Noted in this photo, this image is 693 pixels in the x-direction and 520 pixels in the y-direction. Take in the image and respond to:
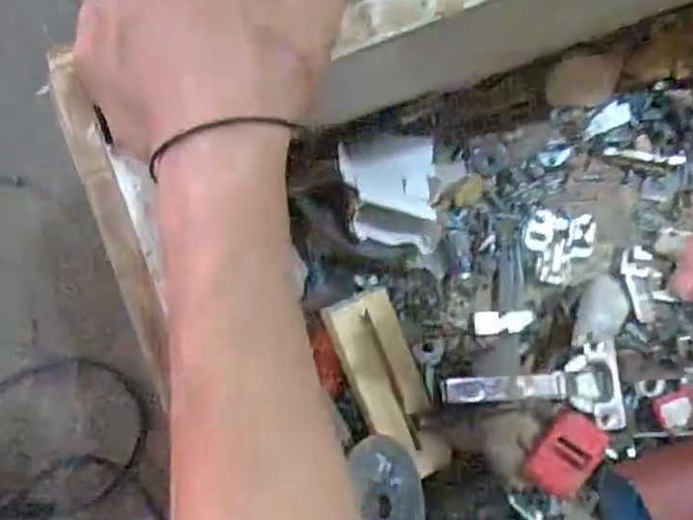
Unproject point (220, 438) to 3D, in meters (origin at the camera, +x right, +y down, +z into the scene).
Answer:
(-0.042, 0.060, 0.226)

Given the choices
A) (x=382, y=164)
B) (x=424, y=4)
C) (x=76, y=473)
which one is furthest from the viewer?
(x=76, y=473)

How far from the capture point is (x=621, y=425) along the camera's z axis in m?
0.460

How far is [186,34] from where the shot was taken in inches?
8.87

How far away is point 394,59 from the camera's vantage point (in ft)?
1.457

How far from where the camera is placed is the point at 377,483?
1.395 ft

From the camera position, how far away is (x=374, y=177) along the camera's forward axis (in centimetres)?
42.7

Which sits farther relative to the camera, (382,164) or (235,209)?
(382,164)

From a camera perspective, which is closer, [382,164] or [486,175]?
[382,164]

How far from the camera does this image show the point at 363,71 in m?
0.436

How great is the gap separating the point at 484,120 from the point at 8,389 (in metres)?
0.403

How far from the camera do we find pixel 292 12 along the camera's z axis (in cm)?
22.6

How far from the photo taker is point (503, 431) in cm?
46.5

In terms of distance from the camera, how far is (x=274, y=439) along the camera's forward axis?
23.6cm

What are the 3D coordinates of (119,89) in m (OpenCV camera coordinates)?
(-0.082, -0.062, 0.243)

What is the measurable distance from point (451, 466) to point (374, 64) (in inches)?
10.69

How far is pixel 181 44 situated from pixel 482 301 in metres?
0.327

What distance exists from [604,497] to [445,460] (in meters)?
0.111

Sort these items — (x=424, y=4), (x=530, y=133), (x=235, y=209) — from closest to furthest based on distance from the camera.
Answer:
(x=235, y=209), (x=424, y=4), (x=530, y=133)

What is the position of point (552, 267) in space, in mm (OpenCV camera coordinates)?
(146, 5, 490)

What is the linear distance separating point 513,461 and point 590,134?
232 millimetres

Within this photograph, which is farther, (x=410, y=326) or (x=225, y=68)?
(x=410, y=326)

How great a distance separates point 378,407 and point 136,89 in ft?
0.916
